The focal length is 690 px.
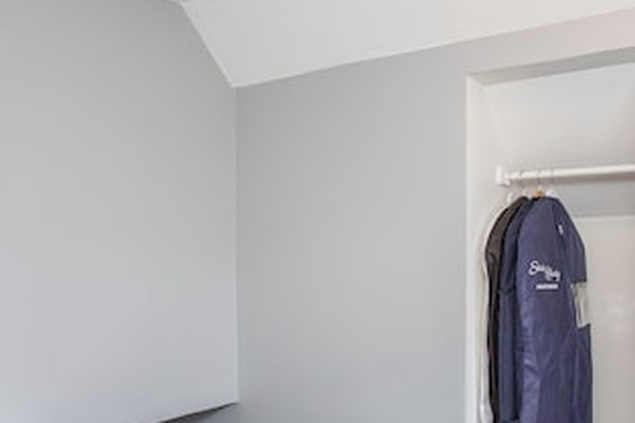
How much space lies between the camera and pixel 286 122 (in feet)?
8.26

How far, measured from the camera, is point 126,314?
2.20m

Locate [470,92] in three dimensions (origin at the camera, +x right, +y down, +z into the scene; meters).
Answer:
(0.46, -0.36, 2.14)

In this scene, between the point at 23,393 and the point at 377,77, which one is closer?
the point at 23,393

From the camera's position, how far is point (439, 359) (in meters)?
2.11

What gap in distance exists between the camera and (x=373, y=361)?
7.40ft

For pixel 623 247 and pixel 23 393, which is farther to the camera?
pixel 623 247

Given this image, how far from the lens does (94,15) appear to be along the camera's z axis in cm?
217

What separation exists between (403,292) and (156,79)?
108 centimetres

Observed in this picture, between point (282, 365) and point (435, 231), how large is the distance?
2.53 ft

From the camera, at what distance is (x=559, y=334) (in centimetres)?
206

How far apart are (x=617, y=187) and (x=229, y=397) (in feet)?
5.06

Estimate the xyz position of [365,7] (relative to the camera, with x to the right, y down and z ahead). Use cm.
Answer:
(15, -62, 219)

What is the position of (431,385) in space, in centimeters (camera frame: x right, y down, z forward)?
(35, 54, 212)

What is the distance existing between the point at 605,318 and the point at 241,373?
4.31 feet

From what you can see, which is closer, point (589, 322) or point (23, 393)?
point (23, 393)

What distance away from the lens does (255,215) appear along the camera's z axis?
2575 millimetres

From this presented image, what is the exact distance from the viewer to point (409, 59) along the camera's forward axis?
2.24 m

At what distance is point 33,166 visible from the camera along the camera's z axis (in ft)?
6.41

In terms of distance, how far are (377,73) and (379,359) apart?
93cm

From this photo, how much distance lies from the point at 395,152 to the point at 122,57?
3.02ft
